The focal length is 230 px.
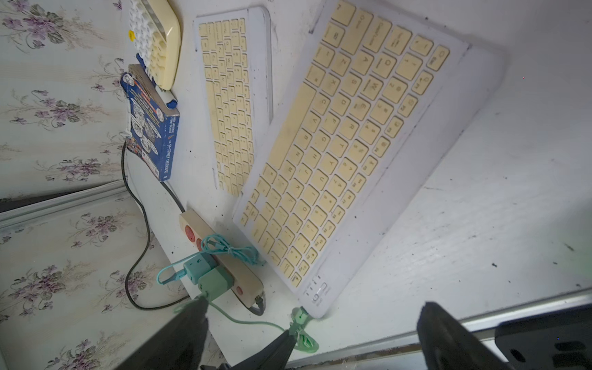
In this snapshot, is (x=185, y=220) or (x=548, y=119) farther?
(x=185, y=220)

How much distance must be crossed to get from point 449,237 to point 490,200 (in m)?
0.04

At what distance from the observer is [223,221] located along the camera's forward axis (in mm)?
467

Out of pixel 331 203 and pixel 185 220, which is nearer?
pixel 331 203

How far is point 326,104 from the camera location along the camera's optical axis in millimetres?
230

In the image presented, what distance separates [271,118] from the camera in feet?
0.96

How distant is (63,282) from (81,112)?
0.46m

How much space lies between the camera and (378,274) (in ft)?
0.85

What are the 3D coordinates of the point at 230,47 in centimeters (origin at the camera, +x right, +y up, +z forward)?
(-8.2, 16.4, 29.7)

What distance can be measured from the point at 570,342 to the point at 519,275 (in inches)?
1.68

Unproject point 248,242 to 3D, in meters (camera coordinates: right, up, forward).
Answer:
(-0.085, -0.097, 0.428)

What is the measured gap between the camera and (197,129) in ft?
1.39

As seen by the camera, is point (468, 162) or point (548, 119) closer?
point (548, 119)

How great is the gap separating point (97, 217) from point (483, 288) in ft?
3.52

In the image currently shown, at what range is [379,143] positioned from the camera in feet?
0.68

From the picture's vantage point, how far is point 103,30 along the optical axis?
54.0 cm

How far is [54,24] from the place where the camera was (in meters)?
0.49

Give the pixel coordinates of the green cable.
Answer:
(252,323)
